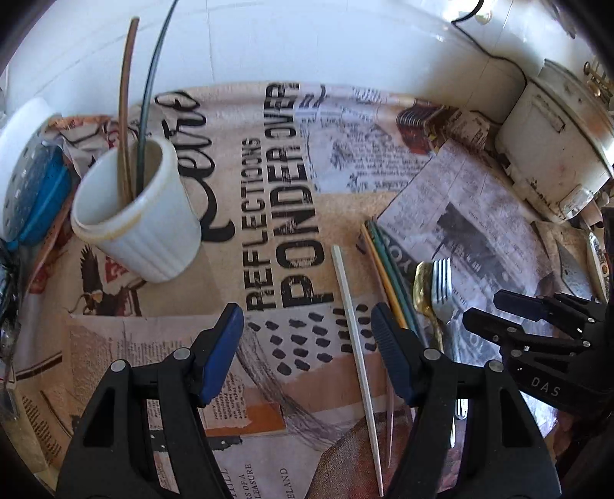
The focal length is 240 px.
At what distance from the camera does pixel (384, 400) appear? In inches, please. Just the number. 6.0
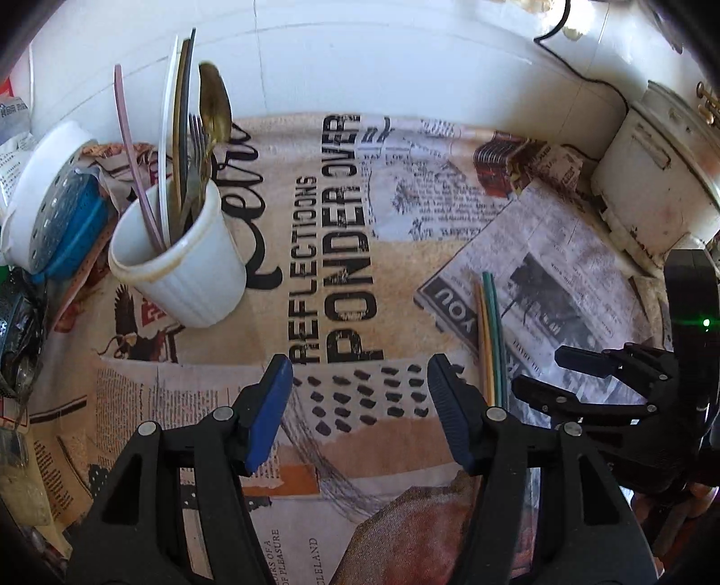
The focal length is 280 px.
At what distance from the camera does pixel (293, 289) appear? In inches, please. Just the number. 8.9
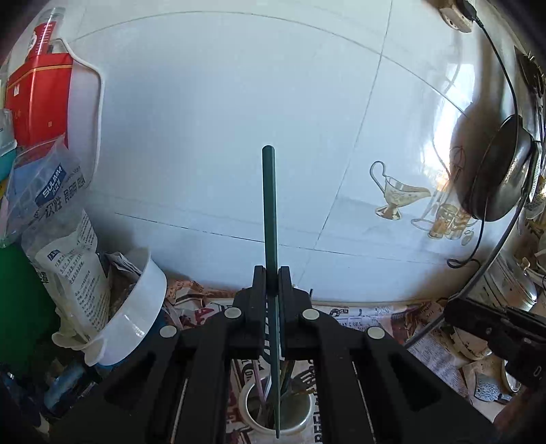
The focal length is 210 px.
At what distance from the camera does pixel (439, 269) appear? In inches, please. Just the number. 14.9
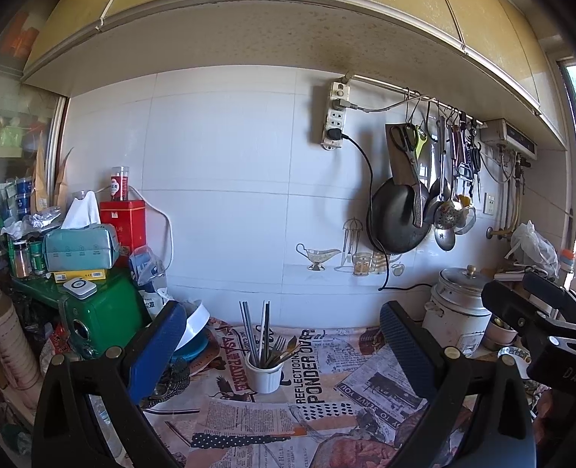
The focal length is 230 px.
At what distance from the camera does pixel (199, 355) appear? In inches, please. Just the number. 21.7
